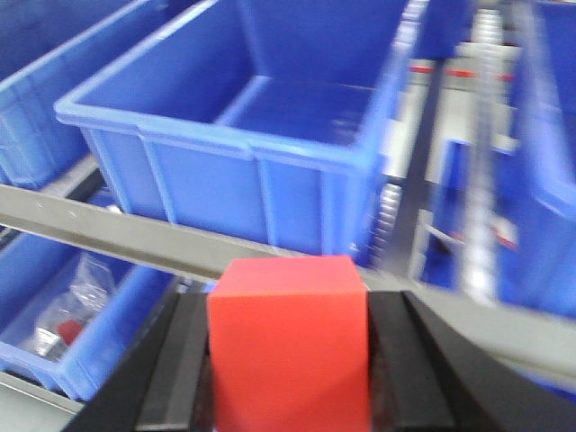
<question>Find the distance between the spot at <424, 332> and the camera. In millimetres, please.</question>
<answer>91 millimetres</answer>
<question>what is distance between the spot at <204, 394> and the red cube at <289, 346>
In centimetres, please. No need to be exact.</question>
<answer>2 centimetres</answer>
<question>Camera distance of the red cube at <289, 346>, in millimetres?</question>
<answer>96 millimetres</answer>
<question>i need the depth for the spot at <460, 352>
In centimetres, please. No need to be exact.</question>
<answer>8 centimetres</answer>
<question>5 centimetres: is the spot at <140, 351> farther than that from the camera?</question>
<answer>yes</answer>
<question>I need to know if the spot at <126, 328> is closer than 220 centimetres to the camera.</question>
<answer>yes</answer>
